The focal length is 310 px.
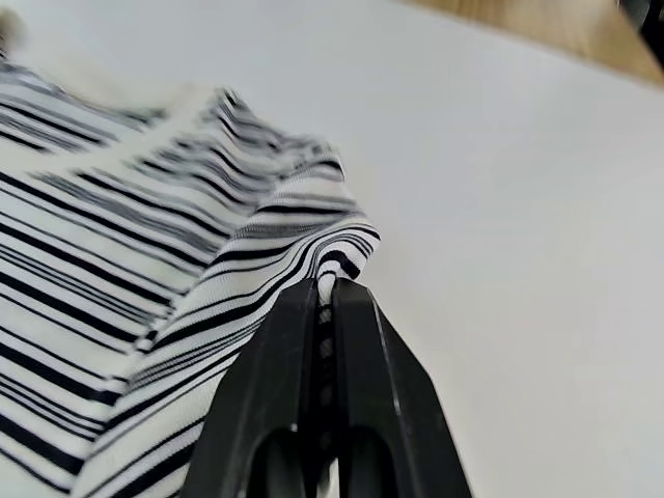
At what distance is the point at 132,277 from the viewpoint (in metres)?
0.128

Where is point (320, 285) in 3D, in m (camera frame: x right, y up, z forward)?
(-0.003, -0.006, 0.090)

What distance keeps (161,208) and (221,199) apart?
0.027 m

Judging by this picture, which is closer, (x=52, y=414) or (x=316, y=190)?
(x=52, y=414)

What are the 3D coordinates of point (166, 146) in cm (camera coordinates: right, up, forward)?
(-8.5, 6.2, 16.3)

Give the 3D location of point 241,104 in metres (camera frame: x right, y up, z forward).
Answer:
(-0.057, 0.104, 0.203)

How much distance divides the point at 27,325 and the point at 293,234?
104mm

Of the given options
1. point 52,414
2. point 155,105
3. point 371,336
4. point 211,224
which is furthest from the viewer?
point 155,105

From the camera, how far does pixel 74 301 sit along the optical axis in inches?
4.76

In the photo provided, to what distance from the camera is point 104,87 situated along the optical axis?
7.65 inches

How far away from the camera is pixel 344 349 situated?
64mm

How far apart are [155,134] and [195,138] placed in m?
0.021

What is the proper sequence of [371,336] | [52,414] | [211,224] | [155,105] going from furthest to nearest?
[155,105], [211,224], [52,414], [371,336]

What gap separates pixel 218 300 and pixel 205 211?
4.9 cm

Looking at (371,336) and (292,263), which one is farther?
(292,263)

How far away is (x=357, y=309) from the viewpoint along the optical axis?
0.239 ft

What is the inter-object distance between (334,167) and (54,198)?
0.134 metres

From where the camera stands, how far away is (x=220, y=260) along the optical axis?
13.1cm

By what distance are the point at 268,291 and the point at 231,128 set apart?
0.362 ft

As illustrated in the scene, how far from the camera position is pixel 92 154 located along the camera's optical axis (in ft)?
0.530

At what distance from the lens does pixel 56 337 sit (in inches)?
4.47

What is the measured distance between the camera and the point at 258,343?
0.066 meters
